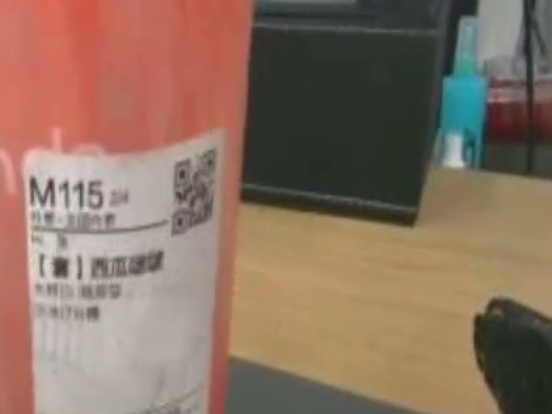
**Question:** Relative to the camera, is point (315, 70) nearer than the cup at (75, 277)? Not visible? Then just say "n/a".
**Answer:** No

